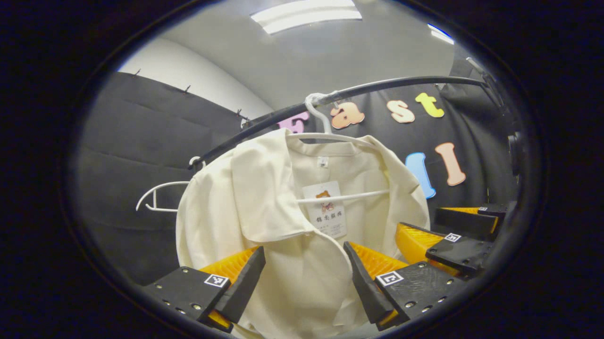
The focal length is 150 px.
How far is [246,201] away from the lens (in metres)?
0.138

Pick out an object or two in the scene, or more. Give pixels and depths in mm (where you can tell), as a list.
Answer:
- black rail (377, 87): 195 mm
- cream shirt (264, 207): 129 mm
- empty white hanger (158, 200)

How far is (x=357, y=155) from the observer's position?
8.71 inches

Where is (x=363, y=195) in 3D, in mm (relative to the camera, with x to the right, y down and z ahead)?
(96, 45, 219)

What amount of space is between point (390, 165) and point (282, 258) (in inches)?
8.38

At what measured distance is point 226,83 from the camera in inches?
58.63

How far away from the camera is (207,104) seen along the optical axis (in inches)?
40.03

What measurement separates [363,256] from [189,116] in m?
1.263

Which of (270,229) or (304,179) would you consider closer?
(270,229)

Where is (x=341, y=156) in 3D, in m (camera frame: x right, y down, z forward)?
(0.060, -0.024, 0.219)

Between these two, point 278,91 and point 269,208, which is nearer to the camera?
point 269,208

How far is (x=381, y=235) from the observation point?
21.4cm

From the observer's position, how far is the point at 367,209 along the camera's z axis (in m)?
0.221

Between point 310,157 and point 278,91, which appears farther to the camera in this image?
point 278,91

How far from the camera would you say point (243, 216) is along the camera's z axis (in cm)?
13.6

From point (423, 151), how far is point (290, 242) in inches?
35.82

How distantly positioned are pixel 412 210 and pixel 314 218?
0.158 meters

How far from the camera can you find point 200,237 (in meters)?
0.120
